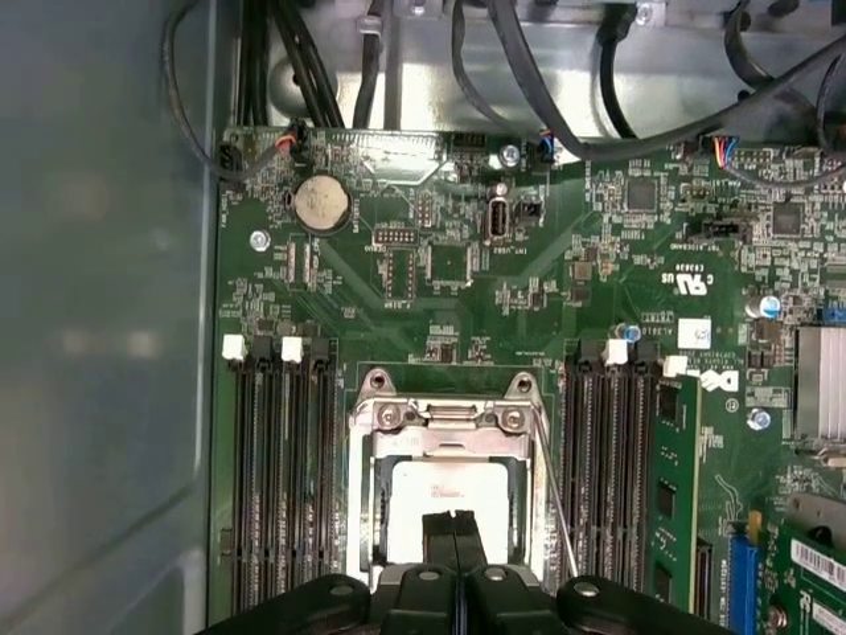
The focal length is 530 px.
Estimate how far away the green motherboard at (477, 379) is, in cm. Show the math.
Real span ≈ 22.5 cm
Endpoints: (214, 375), (796, 385)
Span in pixels = √((796 − 214)² + (385 − 375)²) = 582 px
Distance = focal length × real span / span in pixels = 530 × 22.5 / 582 = 20.5 cm
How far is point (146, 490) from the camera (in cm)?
15.6
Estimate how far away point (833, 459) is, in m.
0.20
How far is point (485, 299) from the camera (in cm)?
20.1
